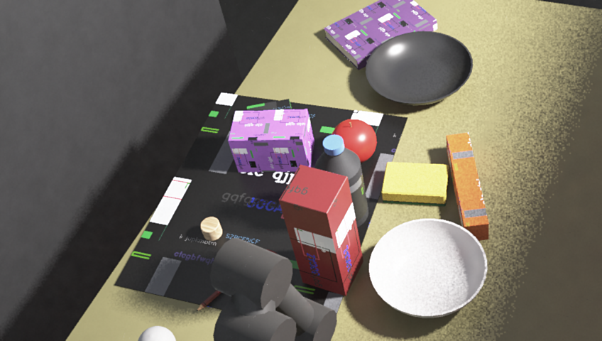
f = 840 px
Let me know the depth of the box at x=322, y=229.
~1.1 m
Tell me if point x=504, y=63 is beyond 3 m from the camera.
no
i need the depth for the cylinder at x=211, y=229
~1.4 m
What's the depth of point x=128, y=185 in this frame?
~1.9 m
